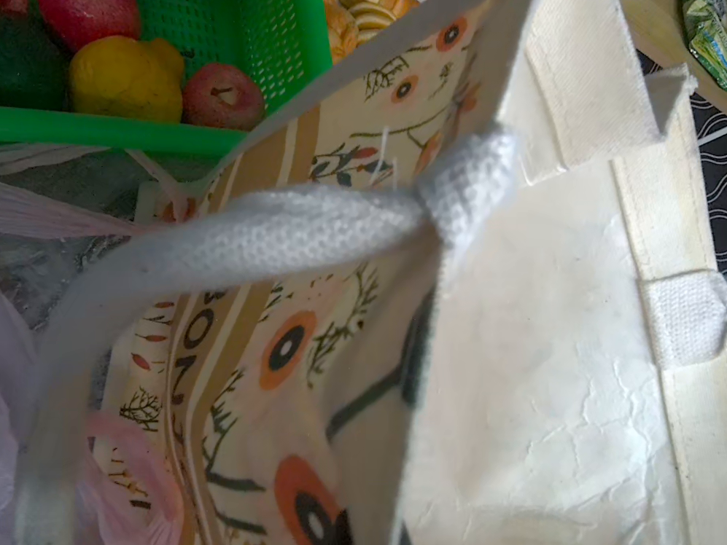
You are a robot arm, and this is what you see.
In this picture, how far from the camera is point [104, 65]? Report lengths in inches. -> 12
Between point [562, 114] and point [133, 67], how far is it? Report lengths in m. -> 0.26
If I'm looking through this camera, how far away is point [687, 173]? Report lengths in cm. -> 22
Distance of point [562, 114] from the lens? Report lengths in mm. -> 185
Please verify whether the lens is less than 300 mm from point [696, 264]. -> Yes
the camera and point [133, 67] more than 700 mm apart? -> No
